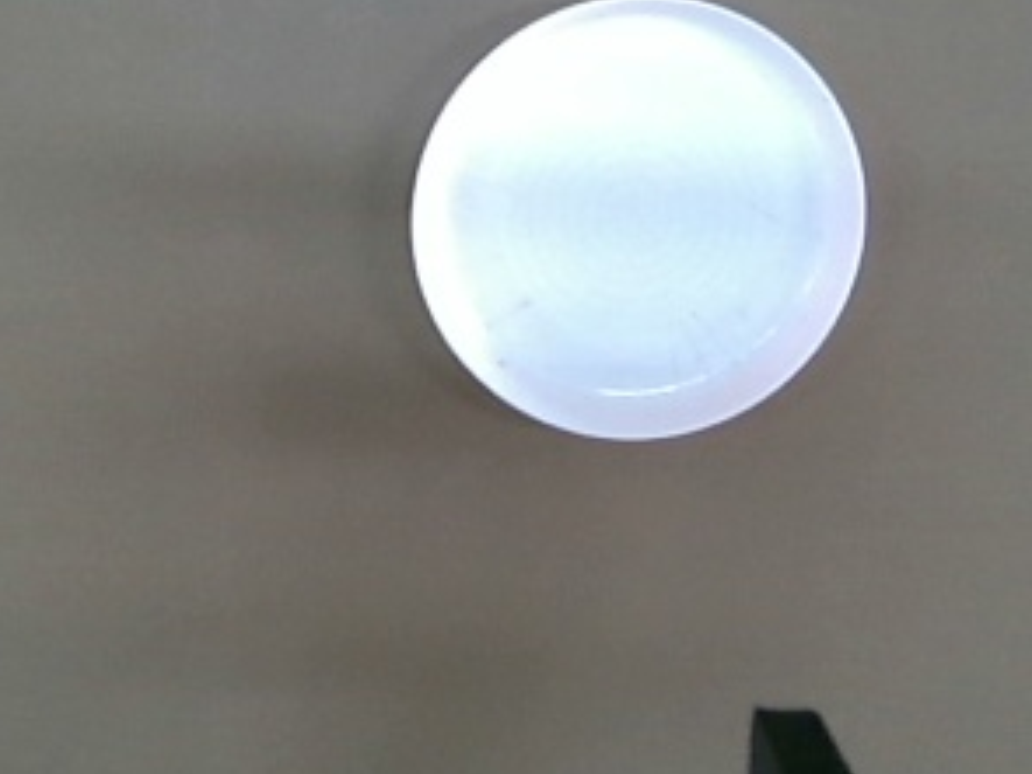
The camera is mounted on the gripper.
Input: Estimate the white plate's real width, not how big it looks in the image. In mm, please.
Output: 185
Input: Estimate the camera's range to the white plate. In mm, please.
Output: 562
